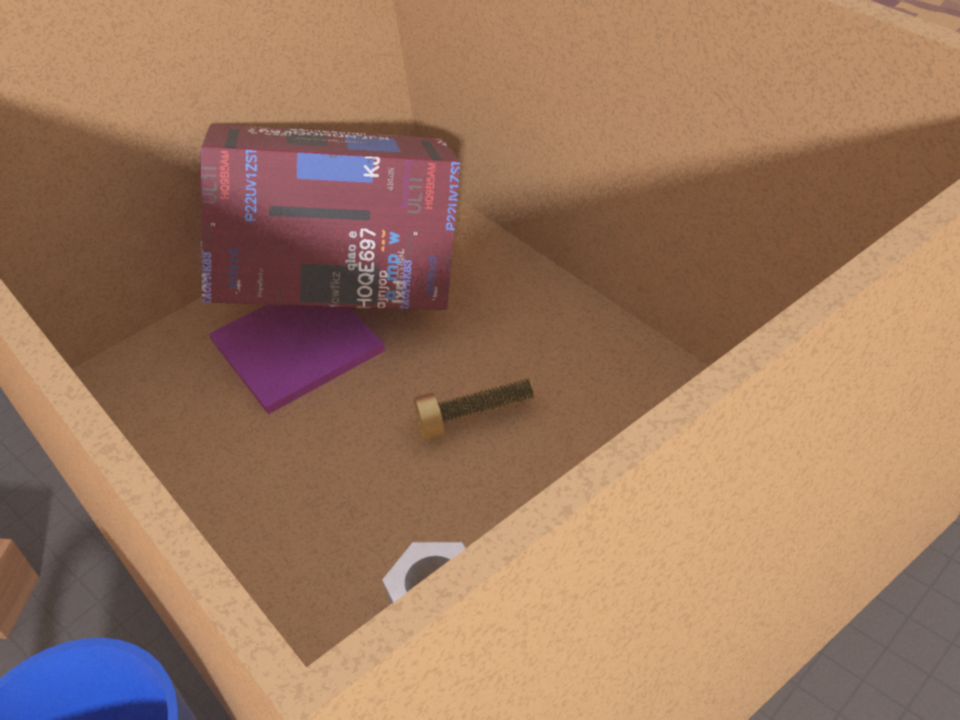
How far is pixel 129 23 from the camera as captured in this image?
51.3 cm

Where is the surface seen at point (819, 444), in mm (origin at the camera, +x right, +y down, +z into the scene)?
(99, 25, 305)

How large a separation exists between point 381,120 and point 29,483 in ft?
0.967

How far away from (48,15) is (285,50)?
0.132 meters

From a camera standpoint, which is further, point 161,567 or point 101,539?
point 101,539

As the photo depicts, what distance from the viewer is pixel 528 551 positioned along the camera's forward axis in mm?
223

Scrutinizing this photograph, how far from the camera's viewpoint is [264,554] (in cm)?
49.2

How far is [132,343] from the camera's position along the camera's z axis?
23.85 inches

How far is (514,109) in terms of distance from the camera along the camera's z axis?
567 millimetres

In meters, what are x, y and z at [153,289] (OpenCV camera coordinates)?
(-0.189, -0.041, 0.604)

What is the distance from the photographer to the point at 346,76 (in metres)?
0.614

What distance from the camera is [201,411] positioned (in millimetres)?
562

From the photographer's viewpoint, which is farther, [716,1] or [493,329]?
[493,329]

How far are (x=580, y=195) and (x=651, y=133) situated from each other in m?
0.080

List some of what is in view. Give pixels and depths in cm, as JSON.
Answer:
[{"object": "bolt", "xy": [467, 405], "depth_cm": 52.6}]

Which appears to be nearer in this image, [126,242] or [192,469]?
[192,469]

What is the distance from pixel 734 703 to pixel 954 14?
197.6 centimetres

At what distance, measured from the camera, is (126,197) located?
1.843 feet
